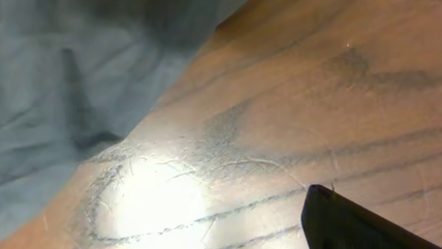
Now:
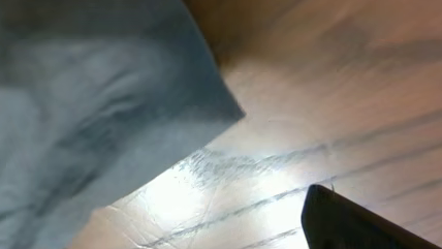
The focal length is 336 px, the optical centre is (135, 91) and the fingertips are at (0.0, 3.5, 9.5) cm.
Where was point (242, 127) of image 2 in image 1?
[263, 129]
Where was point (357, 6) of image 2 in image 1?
[361, 40]
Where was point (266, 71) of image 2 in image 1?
[286, 84]
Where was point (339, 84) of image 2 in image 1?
[344, 100]
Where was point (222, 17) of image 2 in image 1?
[255, 37]
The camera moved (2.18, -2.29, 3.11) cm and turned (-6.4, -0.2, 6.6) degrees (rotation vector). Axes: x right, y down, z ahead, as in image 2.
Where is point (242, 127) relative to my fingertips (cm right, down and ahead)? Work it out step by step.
Match in image 1: (263, 129)
Lens distortion: small
With the camera's turn undone = (263, 129) rotated by (6.4, 0.2, -6.6) degrees = (265, 76)
Parallax in y = 76 - 127 = -51 px
Pixels from centre = 76 - 91 = -15 px
Depth = (focal length · move down - pixels from centre · move ahead) / parallax = (336 · (-2.29) - (-15) · 3.11) / (-51) = (-769.44 - (-46.65)) / (-51) = -722.79 / (-51) = 14.2 cm
Right of the camera = (x - centre x) · depth / focal length = (242 - 135) · 14.2 / 336 = 4.5 cm
Down from the camera = (y - centre y) · depth / focal length = (127 - 91) · 14.2 / 336 = 1.5 cm
Offset = (right, down, depth) - fingertips = (4.5, 1.5, 14.2) - (0.0, 3.5, 9.5) = (4.5, -2.0, 4.7) cm
If I closed now, would that point be between the fingertips? no
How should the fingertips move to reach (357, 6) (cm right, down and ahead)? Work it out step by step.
Match in image 1: (361, 40)
Lens distortion: small
With the camera's turn undone = (361, 40) rotated by (6.4, 0.2, -6.6) degrees = (359, -26)
Parallax in y = -26 - 6 = -32 px
Pixels from centre = -26 - 91 = -117 px
Depth = (focal length · move down - pixels from centre · move ahead) / parallax = (336 · (-2.29) - (-117) · 3.11) / (-32) = (-769.44 - (-363.87)) / (-32) = -405.57 / (-32) = 12.7 cm
Right of the camera = (x - centre x) · depth / focal length = (357 - 135) · 12.7 / 336 = 8.4 cm
Down from the camera = (y - centre y) · depth / focal length = (6 - 91) · 12.7 / 336 = -3.2 cm
Offset = (right, down, depth) - fingertips = (8.4, -3.2, 12.7) - (0.0, 3.5, 9.5) = (8.4, -6.7, 3.2) cm
If I closed now, would that point be between the fingertips? no
